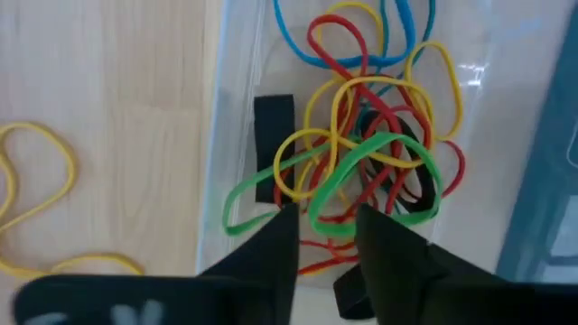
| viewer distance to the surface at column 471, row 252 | 18 cm |
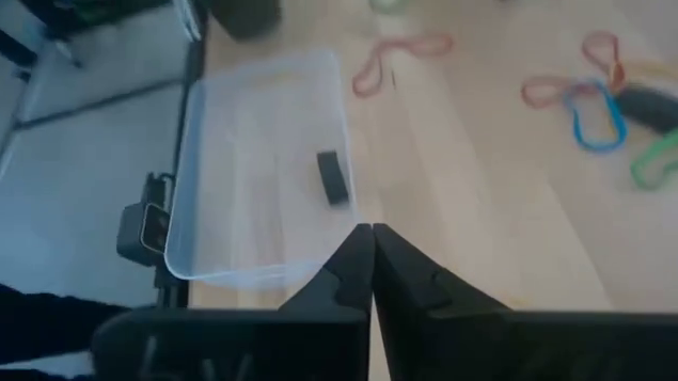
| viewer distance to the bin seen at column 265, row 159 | 37 cm |
